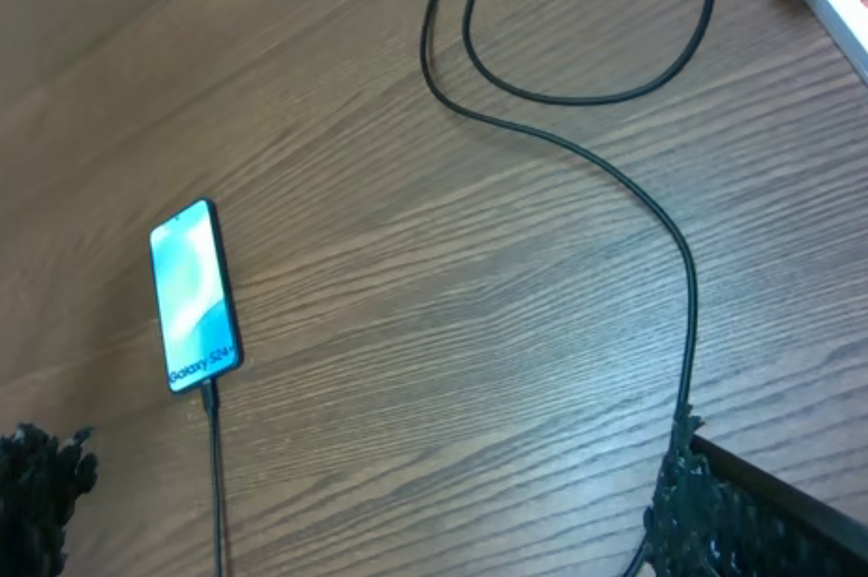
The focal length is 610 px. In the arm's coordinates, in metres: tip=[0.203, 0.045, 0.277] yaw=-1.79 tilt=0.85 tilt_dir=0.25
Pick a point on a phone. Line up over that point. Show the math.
Phone: at (197, 319)
Going straight down, the gripper lands at: (606, 443)
Gap right in the picture ≈ -0.310 m
Gap up in the picture ≈ 0.094 m
Picture right, in the arm's axes = (cos(yaw), sin(yaw)) = (cos(-1.79), sin(-1.79)) = (-0.217, -0.976)
Picture up, in the arm's axes = (-sin(yaw), cos(yaw)) = (0.976, -0.217)
Move = gap right * picture right + gap up * picture up = -0.310 * (-0.217, -0.976) + 0.094 * (0.976, -0.217) = (0.159, 0.282) m
Goal = tip + move = (0.203, 0.045) + (0.159, 0.282) = (0.362, 0.327) m
Distance to move = sqrt(0.159^2 + 0.282^2) = 0.324 m
Lined up to begin with (within 0.02 m)? 0.324 >= 0.02, so no
